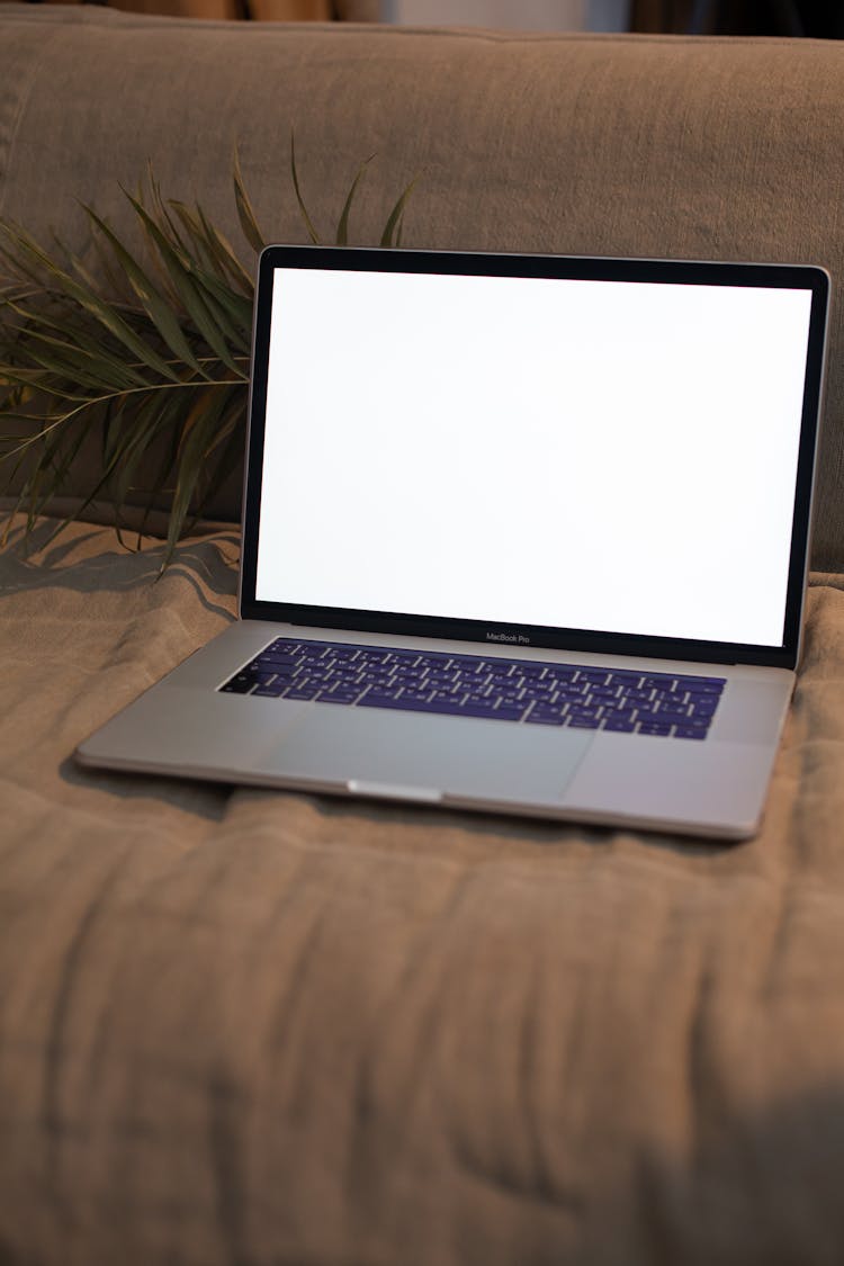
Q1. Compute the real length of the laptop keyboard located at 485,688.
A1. 27.0 cm.

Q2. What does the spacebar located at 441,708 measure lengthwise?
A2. 8.7 cm.

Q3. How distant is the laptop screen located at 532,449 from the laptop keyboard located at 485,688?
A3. 15.1 cm.

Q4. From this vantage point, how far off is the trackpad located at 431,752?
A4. 96.4 cm.

